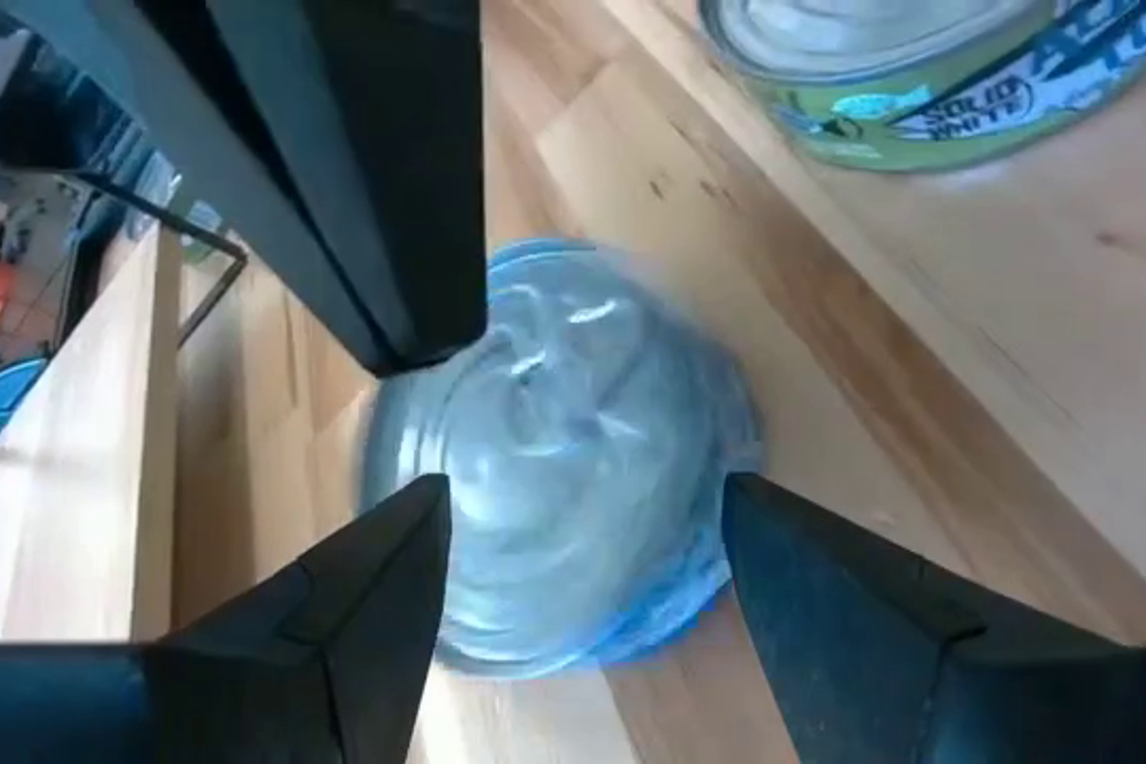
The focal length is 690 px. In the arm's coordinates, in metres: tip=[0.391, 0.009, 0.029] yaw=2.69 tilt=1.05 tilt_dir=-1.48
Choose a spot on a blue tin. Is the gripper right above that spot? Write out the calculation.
Blue tin: pixel (561, 478)
Where the gripper would land: (672, 537)
Gap right in the picture: about -0.020 m
Gap up in the picture: about 0.014 m
Picture right, in the arm's axes = (cos(yaw), sin(yaw)) = (cos(2.69), sin(2.69)) = (-0.900, 0.436)
Picture up, in the arm's axes = (-sin(yaw), cos(yaw)) = (-0.436, -0.900)
Move = gap right * picture right + gap up * picture up = -0.020 * (-0.900, 0.436) + 0.014 * (-0.436, -0.900) = (0.012, -0.021) m
Goal = tip + move = (0.391, 0.009) + (0.012, -0.021) = (0.403, -0.012) m
Length of the move = sqrt(0.012^2 + (-0.021)^2) = 0.024 m
Lined up (within 0.02 m)? 0.024 >= 0.02, so no
